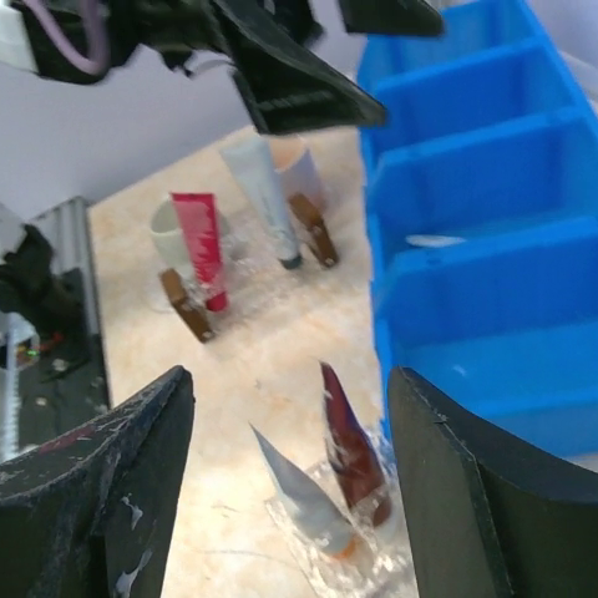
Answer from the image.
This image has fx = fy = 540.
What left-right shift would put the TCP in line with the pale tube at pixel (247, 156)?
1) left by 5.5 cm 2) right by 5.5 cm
1
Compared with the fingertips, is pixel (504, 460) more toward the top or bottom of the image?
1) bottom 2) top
1
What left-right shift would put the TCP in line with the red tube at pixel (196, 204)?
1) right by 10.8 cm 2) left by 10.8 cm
2
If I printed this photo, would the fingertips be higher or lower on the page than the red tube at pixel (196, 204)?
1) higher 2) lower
2
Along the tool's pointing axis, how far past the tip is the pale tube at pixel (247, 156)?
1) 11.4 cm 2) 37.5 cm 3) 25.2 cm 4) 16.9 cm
2
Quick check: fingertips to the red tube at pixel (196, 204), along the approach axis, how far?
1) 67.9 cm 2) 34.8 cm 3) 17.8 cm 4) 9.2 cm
2
